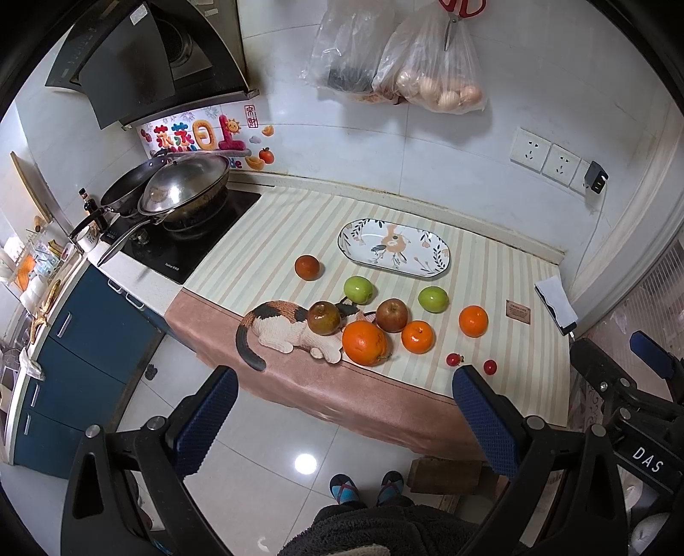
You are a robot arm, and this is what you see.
At what distance from the camera does the empty oval flowered plate located at column 359, row 251 appear? If something is missing from the image, reply 'can't see it'. Answer: about 24.7 inches
Locate a wok with one point. If something is missing from the image, reply 'can't see it'. Answer: column 180, row 190
